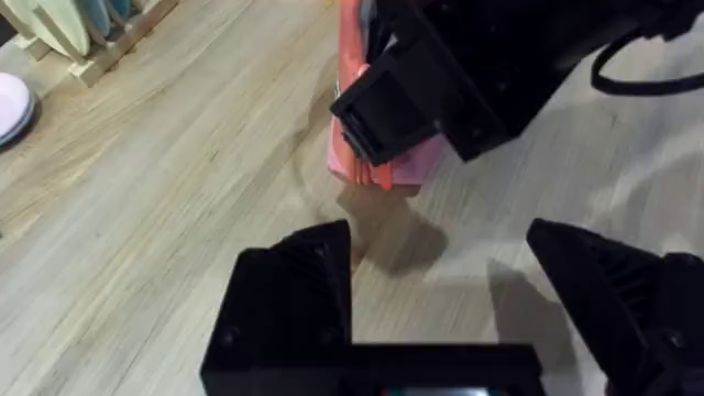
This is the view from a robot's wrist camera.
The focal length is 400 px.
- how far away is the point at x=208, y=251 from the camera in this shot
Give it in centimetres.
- Maybe 28.7 cm.
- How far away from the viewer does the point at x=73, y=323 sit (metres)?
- Estimated at 0.267 m.
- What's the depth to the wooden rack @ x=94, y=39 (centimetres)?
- The camera is 34.8 cm from the wooden rack @ x=94, y=39.
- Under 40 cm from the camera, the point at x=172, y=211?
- yes
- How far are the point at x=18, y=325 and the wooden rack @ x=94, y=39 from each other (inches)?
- Around 9.4 in, point to point.
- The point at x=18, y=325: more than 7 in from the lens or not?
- yes
